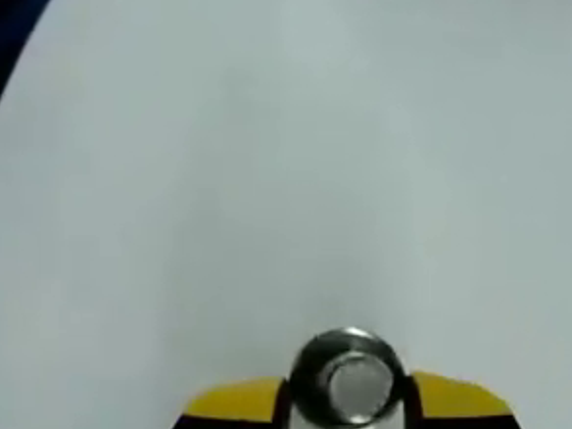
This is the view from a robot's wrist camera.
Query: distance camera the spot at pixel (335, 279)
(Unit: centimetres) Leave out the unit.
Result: 17.6
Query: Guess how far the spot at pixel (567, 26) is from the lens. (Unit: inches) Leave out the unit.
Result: 9.2
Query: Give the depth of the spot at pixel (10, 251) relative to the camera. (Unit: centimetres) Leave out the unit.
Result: 19.0
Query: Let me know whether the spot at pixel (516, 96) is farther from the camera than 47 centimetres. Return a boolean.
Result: False
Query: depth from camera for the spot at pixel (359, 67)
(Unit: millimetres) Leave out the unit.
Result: 220
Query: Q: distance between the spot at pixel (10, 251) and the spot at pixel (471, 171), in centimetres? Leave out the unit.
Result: 24.6
